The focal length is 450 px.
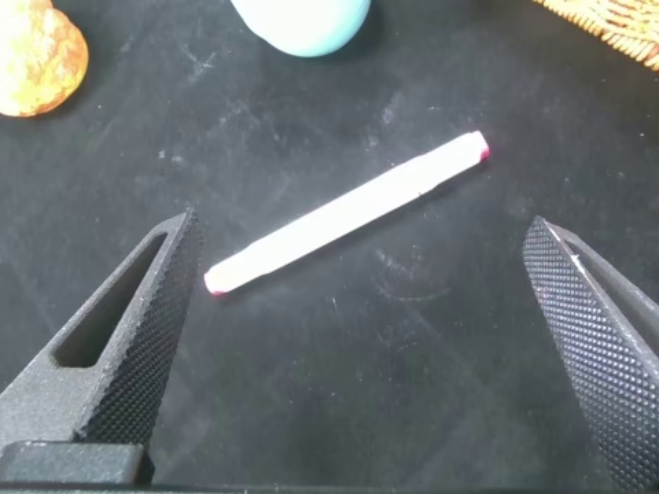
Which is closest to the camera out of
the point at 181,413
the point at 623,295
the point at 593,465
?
the point at 623,295

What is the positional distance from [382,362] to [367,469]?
5.0cm

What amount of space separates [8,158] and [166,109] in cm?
12.6

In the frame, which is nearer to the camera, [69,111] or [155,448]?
[155,448]

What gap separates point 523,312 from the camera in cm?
20.1

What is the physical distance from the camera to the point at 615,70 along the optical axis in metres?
0.21

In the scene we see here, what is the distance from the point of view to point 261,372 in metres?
0.23

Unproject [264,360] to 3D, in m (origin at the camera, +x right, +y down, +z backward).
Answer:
(-0.034, 0.058, -0.230)

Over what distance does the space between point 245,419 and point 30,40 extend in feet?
0.83

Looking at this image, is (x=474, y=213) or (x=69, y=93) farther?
(x=69, y=93)

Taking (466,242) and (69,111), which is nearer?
(466,242)

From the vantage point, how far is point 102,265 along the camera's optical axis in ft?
0.88

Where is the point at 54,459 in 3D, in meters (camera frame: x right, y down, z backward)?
(-0.039, 0.030, -0.063)

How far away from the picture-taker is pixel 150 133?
0.28 m

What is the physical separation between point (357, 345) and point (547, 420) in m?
0.09

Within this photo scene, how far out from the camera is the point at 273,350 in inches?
9.02

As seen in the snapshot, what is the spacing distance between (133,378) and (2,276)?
26.8 cm

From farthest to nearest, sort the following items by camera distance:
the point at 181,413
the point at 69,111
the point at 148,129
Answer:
the point at 69,111 > the point at 148,129 > the point at 181,413

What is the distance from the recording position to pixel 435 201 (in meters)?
0.22

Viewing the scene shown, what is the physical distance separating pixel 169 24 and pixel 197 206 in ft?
0.42

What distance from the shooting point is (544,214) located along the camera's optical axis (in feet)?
0.67

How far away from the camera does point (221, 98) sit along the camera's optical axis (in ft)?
0.87

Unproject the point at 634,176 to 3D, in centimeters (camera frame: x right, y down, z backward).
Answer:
(13.6, -3.2, -19.7)
